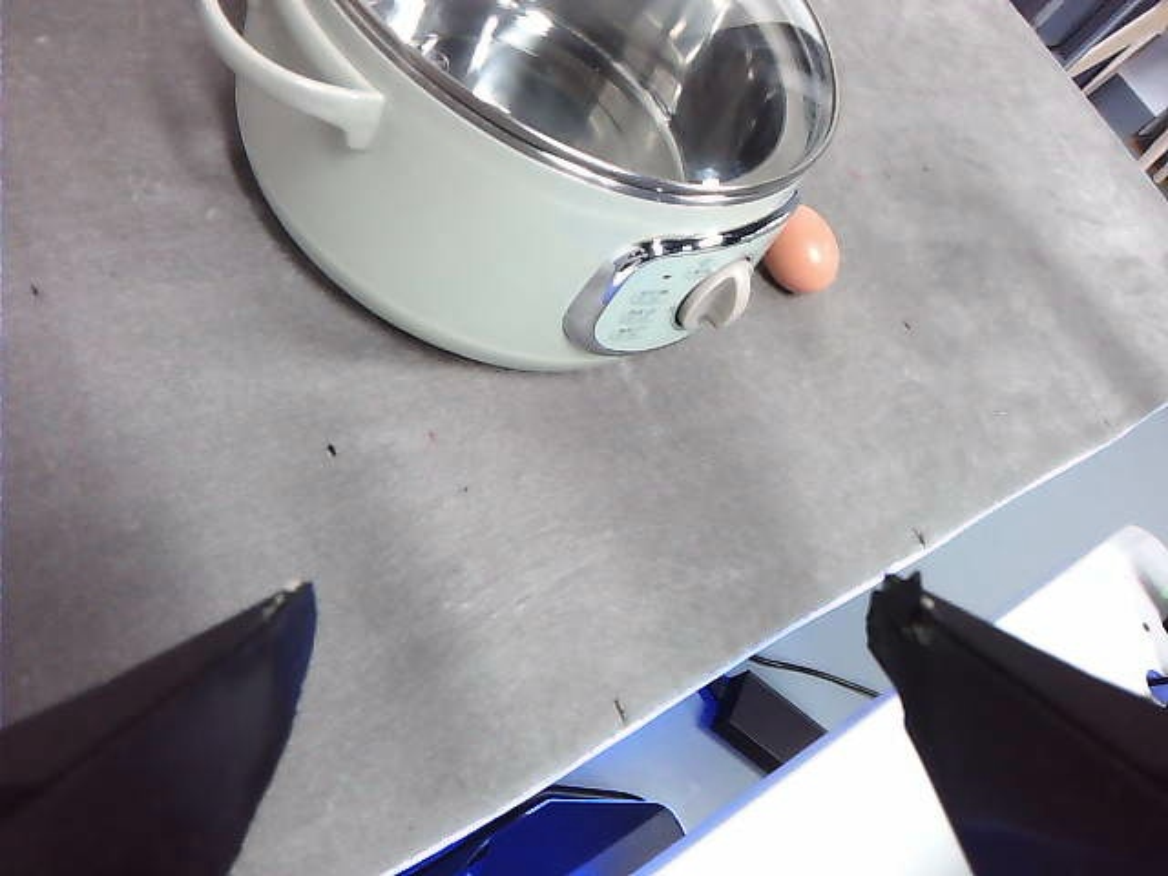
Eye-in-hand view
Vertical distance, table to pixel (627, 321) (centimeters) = 7.5
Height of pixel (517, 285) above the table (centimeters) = 7.8
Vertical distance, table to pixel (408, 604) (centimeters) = 0.0
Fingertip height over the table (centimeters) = 19.9
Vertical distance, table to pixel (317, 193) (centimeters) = 6.2
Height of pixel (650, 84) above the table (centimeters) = 5.4
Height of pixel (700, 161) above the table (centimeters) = 5.6
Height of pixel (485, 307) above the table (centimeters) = 5.9
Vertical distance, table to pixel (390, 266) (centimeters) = 5.6
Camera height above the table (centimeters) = 31.5
